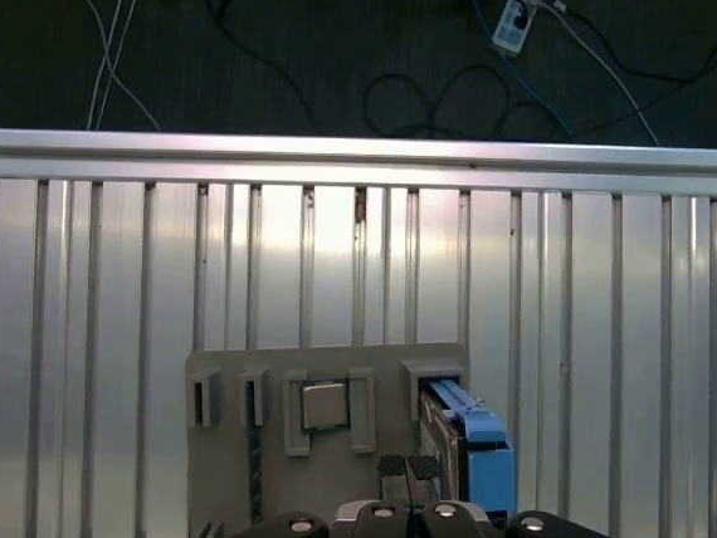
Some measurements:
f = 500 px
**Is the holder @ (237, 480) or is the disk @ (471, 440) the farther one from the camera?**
the holder

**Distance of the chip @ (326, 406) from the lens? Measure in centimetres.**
35.5 cm

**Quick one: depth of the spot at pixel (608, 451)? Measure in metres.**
0.370 m

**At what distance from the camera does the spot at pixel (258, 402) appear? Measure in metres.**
0.341 m

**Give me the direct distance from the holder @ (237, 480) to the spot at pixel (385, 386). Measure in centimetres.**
12.8 cm

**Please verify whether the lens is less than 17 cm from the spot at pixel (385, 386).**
nope

